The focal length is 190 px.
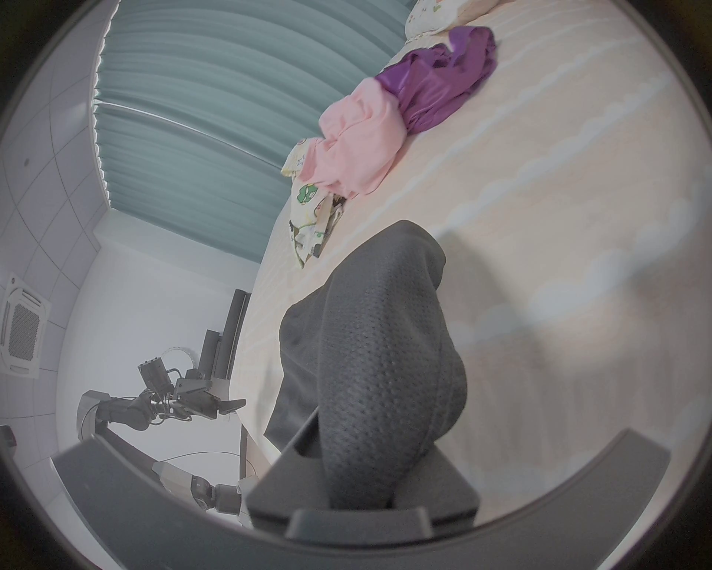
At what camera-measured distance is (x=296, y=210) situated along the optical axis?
1.098ft

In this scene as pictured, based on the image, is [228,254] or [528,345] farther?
[228,254]

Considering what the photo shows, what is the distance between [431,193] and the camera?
0.15 meters

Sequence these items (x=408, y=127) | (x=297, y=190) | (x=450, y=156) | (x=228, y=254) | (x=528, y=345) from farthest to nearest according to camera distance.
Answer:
(x=228, y=254), (x=297, y=190), (x=408, y=127), (x=450, y=156), (x=528, y=345)

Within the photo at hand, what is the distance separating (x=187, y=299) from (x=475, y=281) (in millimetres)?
3029

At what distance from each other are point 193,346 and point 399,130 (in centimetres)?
292.4

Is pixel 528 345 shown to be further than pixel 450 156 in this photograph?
No

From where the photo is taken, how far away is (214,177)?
145.3 centimetres

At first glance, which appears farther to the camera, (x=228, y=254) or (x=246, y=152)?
(x=228, y=254)

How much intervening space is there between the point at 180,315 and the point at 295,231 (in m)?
2.72

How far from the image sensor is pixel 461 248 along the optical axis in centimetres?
11.4

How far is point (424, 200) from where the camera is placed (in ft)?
0.51

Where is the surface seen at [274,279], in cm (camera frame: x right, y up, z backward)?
(-27.5, 2.1, -62.2)

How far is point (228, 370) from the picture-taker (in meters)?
2.03

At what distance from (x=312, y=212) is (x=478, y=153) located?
248 mm

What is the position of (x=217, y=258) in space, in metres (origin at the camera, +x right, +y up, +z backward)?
(-1.940, 0.379, -2.338)

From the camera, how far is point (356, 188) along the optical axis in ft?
0.81

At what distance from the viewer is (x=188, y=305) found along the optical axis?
2048 mm

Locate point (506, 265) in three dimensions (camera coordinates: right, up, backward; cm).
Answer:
(8.2, 1.1, -8.7)

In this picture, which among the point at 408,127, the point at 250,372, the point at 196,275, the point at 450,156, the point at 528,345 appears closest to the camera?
the point at 528,345

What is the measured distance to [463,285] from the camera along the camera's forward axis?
106mm

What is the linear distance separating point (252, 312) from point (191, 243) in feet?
7.57

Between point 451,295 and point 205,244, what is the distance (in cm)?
314.3
